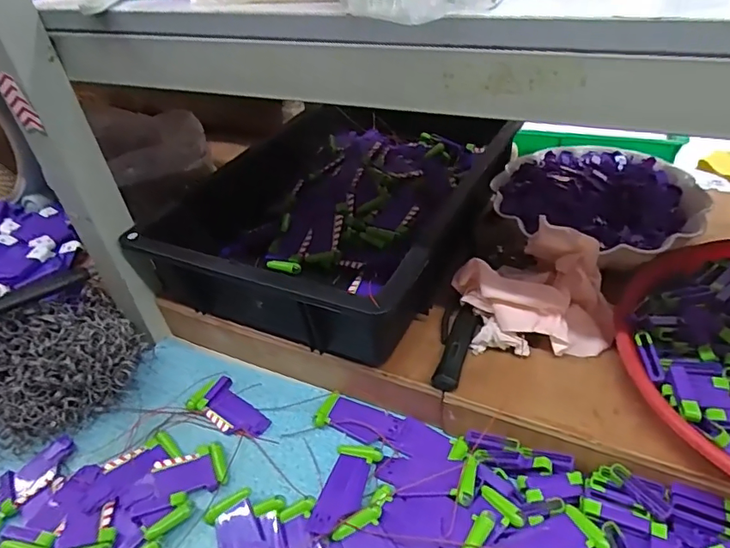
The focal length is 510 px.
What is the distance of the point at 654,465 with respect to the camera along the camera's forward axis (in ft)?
1.26

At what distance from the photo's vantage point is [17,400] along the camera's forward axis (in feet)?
1.67

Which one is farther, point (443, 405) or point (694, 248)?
point (694, 248)

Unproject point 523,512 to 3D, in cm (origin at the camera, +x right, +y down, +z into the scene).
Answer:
(12.6, 18.9, 40.5)

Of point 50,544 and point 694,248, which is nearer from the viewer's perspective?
point 50,544

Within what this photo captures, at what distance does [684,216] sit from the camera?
0.55 metres

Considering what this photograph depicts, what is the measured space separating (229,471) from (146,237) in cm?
25.0

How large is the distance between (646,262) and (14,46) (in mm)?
597

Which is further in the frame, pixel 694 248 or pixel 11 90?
pixel 694 248

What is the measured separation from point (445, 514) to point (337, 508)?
0.292ft

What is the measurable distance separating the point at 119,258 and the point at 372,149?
358mm

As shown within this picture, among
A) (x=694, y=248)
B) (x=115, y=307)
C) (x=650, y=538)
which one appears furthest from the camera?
(x=115, y=307)

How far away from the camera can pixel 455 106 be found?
31.4cm

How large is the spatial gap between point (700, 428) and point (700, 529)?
7.5cm

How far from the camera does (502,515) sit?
1.289ft

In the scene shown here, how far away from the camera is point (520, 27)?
266mm

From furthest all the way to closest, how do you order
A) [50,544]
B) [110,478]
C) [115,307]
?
1. [115,307]
2. [110,478]
3. [50,544]

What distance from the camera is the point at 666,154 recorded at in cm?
73.2

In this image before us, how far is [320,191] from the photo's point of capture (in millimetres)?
656

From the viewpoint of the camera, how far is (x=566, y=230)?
0.50 metres

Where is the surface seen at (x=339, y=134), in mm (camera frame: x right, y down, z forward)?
(-38, -207, 757)

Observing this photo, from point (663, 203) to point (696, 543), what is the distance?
1.149 feet

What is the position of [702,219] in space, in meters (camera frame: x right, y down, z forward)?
(0.344, -0.056, 0.520)
